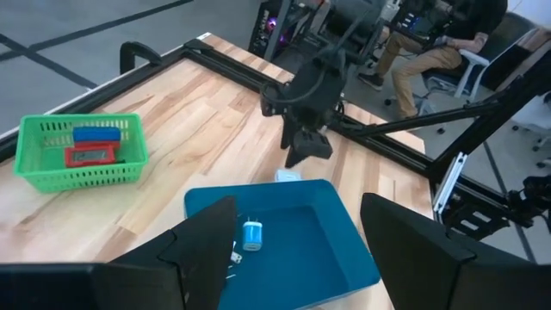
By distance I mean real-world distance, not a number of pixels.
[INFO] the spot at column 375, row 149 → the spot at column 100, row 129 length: 0.621 meters
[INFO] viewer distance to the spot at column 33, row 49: 1.872 meters
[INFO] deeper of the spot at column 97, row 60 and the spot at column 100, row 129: the spot at column 97, row 60
